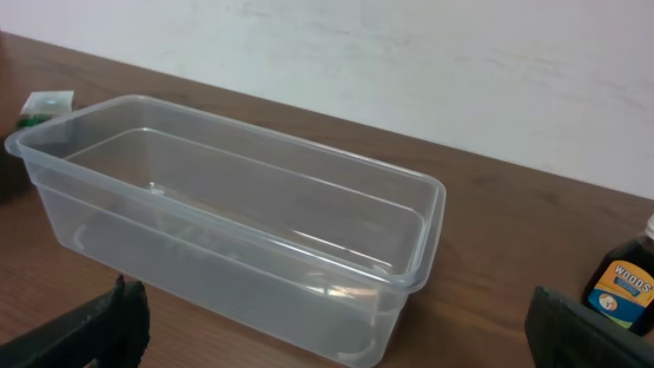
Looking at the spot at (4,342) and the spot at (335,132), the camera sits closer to the spot at (4,342).
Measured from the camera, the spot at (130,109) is 0.365 m away.
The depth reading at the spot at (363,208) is 0.352 m.
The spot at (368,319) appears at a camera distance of 0.240 m.
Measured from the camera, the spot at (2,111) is 0.528 m away.
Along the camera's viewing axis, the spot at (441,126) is 0.587 m out.
